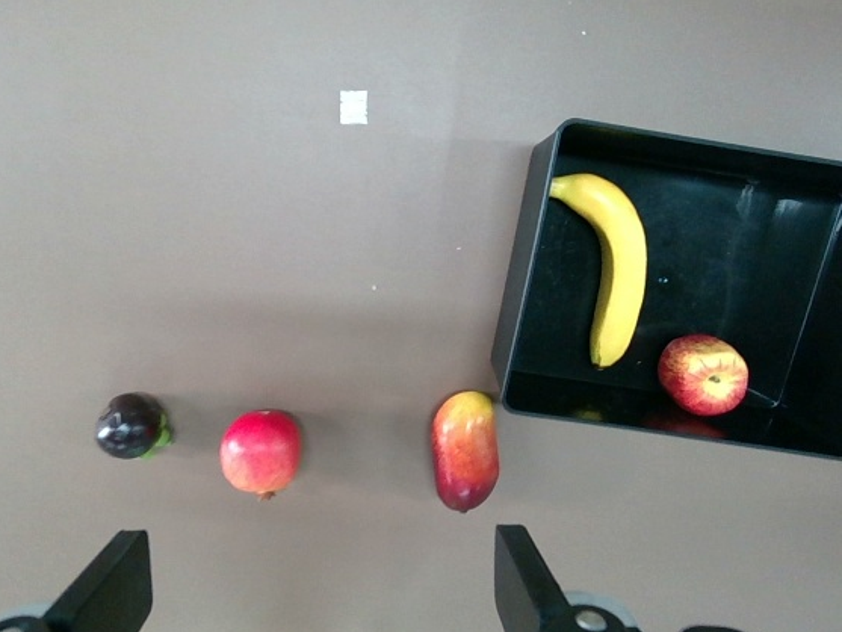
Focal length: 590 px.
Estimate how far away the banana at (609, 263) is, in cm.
54.3
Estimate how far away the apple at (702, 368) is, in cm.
53.9
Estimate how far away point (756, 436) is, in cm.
50.6
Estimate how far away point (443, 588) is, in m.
0.642
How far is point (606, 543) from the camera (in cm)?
62.8
